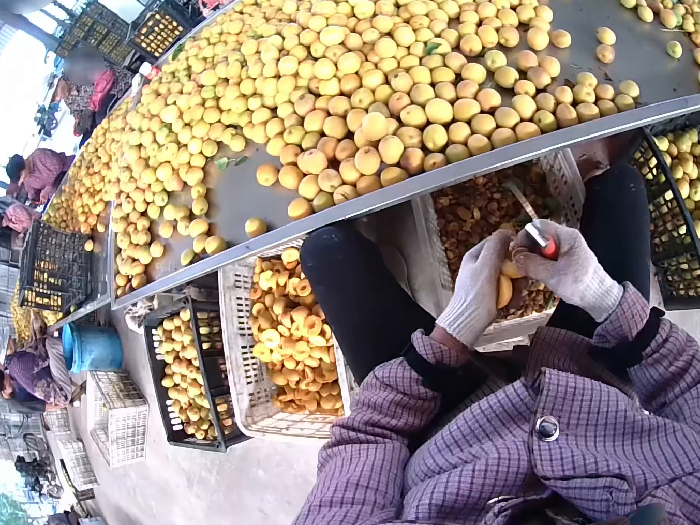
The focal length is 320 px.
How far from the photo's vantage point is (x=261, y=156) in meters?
0.671

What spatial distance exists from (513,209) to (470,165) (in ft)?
1.196

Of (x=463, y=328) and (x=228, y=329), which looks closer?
(x=463, y=328)

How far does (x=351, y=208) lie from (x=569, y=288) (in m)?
0.331

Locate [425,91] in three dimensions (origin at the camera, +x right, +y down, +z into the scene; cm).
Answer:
(12.6, -29.3, 47.9)

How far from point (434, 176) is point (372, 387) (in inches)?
12.08

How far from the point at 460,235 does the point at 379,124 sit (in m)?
0.405

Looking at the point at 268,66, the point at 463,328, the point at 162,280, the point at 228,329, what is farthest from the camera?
the point at 228,329

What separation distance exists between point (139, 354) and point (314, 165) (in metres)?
1.543

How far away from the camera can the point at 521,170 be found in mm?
712

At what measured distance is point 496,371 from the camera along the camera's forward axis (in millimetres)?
385

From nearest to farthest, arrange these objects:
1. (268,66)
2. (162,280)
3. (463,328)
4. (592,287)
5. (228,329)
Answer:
1. (592,287)
2. (463,328)
3. (268,66)
4. (162,280)
5. (228,329)

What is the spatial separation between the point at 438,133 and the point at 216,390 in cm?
86.9

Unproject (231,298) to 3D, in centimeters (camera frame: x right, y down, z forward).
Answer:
(-33.0, 10.2, 83.8)

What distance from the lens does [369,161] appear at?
1.609 feet

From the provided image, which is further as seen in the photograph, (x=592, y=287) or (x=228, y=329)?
(x=228, y=329)

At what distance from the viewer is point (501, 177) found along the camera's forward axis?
741 millimetres

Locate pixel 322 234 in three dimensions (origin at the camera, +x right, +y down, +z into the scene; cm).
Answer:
(-4.2, -4.3, 48.7)

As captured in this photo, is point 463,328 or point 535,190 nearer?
point 463,328

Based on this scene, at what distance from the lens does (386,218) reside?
3.013 feet

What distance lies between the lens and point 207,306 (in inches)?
36.72

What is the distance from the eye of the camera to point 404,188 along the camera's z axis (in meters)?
0.460

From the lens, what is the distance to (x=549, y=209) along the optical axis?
2.152 feet
